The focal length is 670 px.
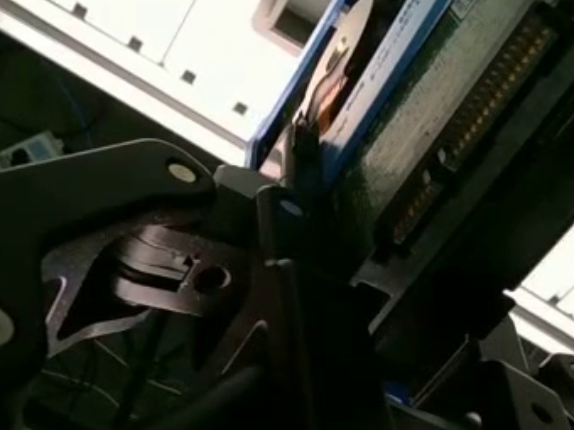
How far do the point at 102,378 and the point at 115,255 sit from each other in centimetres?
168.5

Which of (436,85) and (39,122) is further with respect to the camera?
(39,122)

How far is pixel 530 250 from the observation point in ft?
0.357

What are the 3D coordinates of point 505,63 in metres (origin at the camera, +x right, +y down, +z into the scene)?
(0.033, -0.023, 0.102)

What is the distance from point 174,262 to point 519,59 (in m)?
0.063

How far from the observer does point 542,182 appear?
103mm

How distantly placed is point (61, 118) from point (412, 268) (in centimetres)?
140.1

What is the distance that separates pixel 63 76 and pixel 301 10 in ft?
3.511

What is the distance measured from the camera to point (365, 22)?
0.171m

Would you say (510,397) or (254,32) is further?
(254,32)

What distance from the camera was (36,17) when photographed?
44.2 centimetres

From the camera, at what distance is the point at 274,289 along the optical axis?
0.315ft

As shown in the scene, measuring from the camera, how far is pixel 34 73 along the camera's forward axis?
1368mm

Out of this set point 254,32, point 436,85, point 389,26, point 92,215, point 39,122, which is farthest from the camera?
point 39,122

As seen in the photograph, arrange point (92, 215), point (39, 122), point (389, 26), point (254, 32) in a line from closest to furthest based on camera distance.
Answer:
point (92, 215) → point (389, 26) → point (254, 32) → point (39, 122)

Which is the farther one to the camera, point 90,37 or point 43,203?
point 90,37

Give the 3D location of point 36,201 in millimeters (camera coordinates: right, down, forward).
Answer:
(-34, -2, 90)

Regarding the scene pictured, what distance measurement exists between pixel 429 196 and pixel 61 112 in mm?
1397

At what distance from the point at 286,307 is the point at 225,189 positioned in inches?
1.49

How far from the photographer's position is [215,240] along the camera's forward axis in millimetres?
111

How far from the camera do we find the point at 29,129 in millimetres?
1421

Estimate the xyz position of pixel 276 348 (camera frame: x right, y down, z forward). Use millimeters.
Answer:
(-1, 18, 88)

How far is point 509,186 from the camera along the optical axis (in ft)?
0.337
